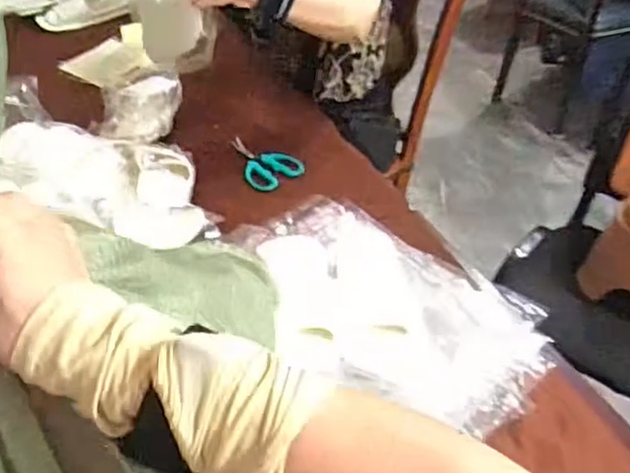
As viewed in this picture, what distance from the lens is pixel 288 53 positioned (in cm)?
153.9

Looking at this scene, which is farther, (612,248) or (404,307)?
(612,248)

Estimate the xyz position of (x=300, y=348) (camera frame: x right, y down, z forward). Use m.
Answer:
(-0.021, 0.146, 0.837)

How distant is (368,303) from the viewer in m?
0.906

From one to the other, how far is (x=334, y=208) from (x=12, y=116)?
569 mm

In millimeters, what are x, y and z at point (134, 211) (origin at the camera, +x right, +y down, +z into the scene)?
(-271, -37, 935)

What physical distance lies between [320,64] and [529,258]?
65.3 cm

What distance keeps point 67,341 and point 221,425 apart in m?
0.076

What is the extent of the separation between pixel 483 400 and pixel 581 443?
4.28 inches

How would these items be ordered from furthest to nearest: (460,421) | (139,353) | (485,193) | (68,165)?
(485,193)
(68,165)
(460,421)
(139,353)

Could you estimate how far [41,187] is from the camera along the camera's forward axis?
953mm

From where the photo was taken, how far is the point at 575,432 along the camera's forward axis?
2.502 ft

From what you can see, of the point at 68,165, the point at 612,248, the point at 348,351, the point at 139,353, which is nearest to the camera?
the point at 139,353

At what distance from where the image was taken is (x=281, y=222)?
104.8cm

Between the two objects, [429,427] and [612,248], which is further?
[612,248]

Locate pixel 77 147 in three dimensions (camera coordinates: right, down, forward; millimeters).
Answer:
(-378, -142, 981)

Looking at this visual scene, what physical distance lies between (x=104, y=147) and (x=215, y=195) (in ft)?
0.734

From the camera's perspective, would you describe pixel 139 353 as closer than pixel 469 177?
Yes

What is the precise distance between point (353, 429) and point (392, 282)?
0.678m

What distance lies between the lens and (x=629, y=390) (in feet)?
4.538

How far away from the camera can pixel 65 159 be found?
97.4 centimetres

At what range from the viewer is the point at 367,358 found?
33.03 inches

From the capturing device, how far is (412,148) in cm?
179.4
